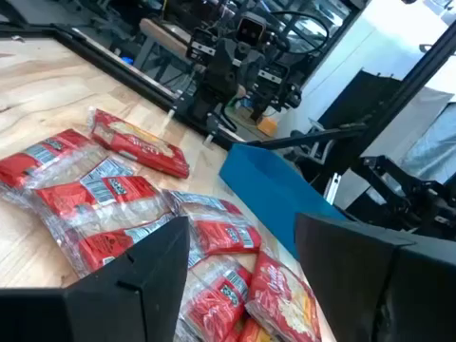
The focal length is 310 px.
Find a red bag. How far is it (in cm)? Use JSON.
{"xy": [121, 137], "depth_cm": 40.8}
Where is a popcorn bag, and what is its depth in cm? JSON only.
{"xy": [87, 208], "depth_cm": 28.5}
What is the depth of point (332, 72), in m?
2.65
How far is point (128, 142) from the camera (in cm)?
41.2
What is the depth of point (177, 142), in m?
0.55
